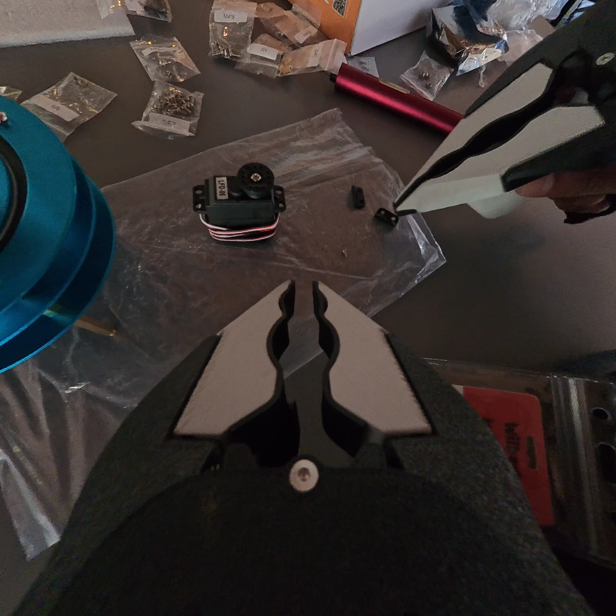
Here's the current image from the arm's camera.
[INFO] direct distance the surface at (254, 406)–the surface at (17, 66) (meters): 0.325
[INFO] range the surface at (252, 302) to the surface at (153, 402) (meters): 0.109
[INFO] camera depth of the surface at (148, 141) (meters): 0.198
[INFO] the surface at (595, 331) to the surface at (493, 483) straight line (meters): 0.256
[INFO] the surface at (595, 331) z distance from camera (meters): 0.214
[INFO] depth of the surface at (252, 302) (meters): 0.174
